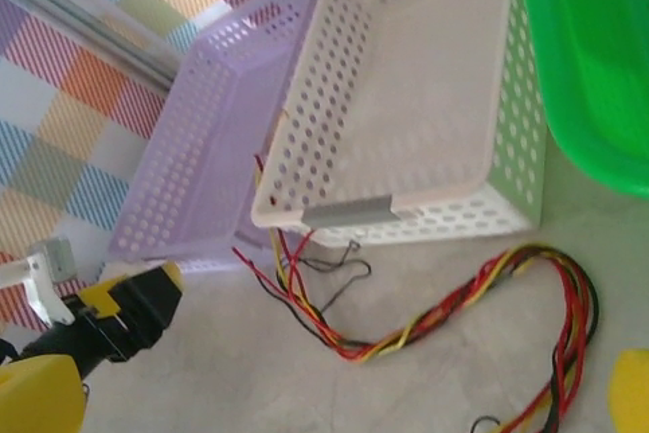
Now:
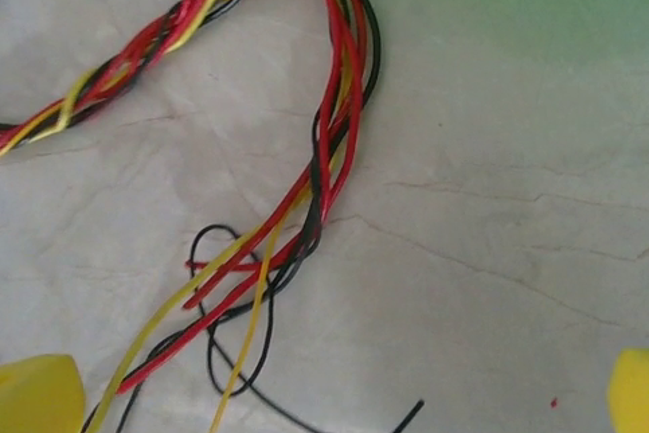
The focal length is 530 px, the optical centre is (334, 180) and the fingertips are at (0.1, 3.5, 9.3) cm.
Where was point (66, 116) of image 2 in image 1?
[403, 339]
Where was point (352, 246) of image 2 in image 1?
out of view
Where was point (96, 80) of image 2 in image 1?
[422, 319]
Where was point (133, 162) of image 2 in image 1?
[438, 372]
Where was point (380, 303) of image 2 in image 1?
out of view
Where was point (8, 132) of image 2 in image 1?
[368, 347]
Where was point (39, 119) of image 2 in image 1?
[387, 340]
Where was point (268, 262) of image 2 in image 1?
out of view
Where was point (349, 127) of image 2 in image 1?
[577, 356]
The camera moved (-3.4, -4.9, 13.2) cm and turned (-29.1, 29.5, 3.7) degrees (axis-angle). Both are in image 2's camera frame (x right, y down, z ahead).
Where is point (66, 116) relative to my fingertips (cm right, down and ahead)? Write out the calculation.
In image 1: (403, 339)
Lens distortion: small
Without the rotation = (403, 339) rotated by (29.1, -29.5, -3.7) degrees = (116, 63)
Shift in y = 63 − 116 = -53 px
Pixels from centre = 63 − 180 = -117 px
Depth = (focal length × move down − pixels from centre × move ahead) / shift = (530 × (-4.9) − (-117) × 13.2) / (-53) = (-2597 − (-1544.4)) / (-53) = -1052.6 / (-53) = 19.9 cm
Right of the camera = (x − centre x) × depth / focal length = (66 − 334) × 19.9 / 530 = -10.1 cm
Down from the camera = (y − centre y) × depth / focal length = (116 − 180) × 19.9 / 530 = -2.4 cm
Offset = (right, down, depth) − fingertips = (-10.1, -2.4, 19.9) − (0.1, 3.5, 9.3) = (-10.2, -5.9, 10.6) cm
Would the fingertips close on that exact spot? no
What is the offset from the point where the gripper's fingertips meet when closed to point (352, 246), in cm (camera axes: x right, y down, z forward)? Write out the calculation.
In image 1: out of view, so can't triangulate
Depth by eye ≈ 18.6 cm
Right of the camera = (x − centre x) × depth / focal length = (352 − 334) × 18.6 / 530 = 0.6 cm
Down from the camera = (y − centre y) × depth / focal length = (246 − 180) × 18.6 / 530 = 2.3 cm
Offset = (right, down, depth) − fingertips = (0.6, 2.3, 18.6) − (0.1, 3.5, 9.3) = (0.5, -1.2, 9.3) cm
Would the fingertips close on that exact spot? no
